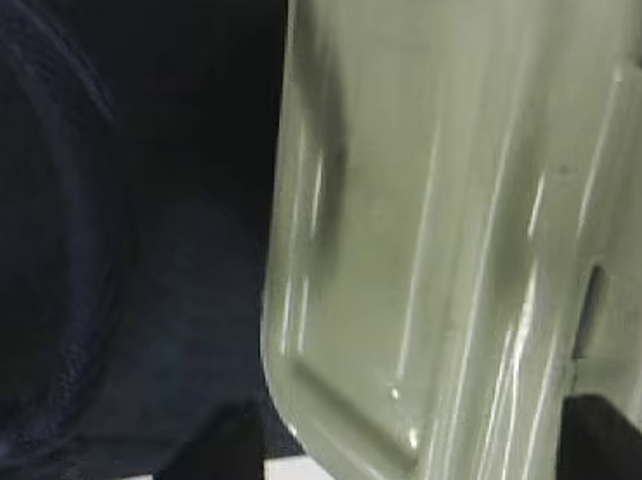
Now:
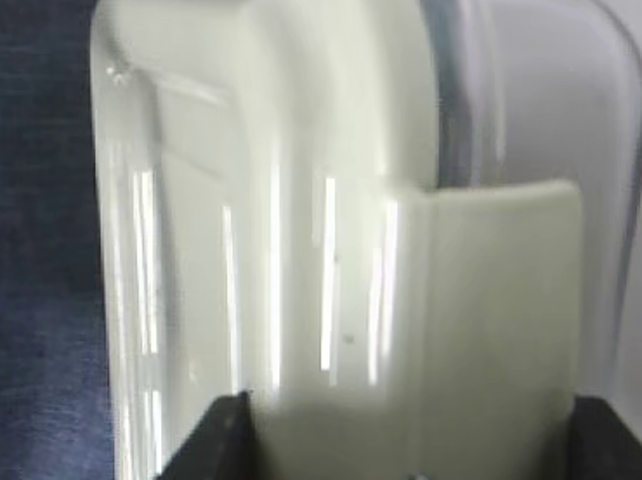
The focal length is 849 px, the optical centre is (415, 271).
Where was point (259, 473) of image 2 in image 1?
on the gripper
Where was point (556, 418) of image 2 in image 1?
on the gripper
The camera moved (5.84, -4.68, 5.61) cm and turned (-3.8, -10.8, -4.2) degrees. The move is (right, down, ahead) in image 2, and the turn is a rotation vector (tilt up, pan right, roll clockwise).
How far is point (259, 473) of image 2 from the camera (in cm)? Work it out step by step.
In image 1: it moves with the camera, so can't triangulate
Estimated depth: about 10.1 cm
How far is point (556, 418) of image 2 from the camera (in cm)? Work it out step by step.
In image 1: it moves with the camera, so can't triangulate
Estimated depth: about 10.2 cm
